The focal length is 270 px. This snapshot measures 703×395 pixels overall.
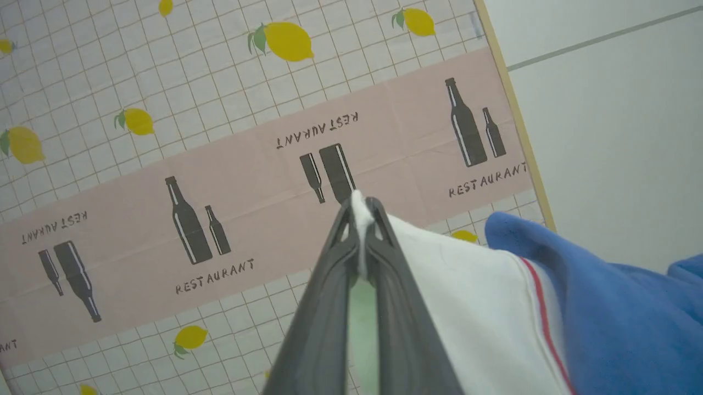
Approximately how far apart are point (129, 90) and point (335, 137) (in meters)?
0.421

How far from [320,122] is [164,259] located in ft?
1.395

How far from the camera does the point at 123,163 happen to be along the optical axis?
52.6 cm

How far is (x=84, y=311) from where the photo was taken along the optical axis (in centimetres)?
54.0

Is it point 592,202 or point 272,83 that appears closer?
point 272,83

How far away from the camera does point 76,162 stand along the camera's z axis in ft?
1.715

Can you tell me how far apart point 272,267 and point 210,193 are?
0.196 m

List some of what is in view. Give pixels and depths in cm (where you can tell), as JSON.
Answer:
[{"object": "desk", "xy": [230, 164], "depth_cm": 53.2}, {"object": "shirt", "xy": [614, 319]}]

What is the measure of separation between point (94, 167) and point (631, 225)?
4.497 ft

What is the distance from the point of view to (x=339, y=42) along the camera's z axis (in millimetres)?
526

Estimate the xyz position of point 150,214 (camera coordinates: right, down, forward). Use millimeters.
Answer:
(-402, 55, 533)

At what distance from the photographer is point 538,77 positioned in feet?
2.385

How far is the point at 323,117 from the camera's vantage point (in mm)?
532

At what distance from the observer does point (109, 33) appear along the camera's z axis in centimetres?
51.1

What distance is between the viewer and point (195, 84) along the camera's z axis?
52.2 cm

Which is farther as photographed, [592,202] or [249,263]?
[592,202]

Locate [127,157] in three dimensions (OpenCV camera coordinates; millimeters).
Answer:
(-447, -60, 525)
